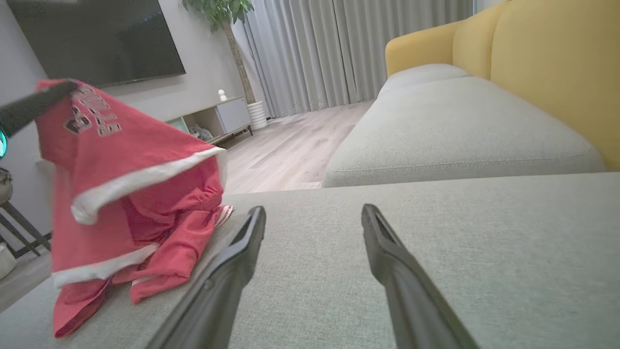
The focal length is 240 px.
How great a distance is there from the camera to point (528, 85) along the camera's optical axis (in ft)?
2.52

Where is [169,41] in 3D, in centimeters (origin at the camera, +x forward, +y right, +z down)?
(228.9, -138.3, -149.1)

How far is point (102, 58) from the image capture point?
176.1 centimetres

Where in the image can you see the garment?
(135,194)

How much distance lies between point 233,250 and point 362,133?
690 millimetres

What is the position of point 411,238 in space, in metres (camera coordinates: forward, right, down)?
(0.243, 0.103, 0.045)

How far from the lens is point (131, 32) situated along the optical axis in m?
1.95

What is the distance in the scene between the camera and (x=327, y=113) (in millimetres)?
3194

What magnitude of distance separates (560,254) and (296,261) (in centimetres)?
22.9

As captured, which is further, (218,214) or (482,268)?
(218,214)

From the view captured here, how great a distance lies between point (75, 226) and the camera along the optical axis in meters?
0.26

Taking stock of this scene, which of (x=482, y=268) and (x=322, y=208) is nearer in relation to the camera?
(x=482, y=268)

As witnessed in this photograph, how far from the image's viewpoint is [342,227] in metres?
0.29

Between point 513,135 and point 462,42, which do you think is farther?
point 462,42

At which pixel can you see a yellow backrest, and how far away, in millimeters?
(557, 63), 594 millimeters

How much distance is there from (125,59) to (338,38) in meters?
2.42

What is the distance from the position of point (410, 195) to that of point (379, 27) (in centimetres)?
336.1

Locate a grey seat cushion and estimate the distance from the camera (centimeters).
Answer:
(450, 126), 56.4 centimeters

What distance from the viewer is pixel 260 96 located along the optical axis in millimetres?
3716

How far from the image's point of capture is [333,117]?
285.4 cm
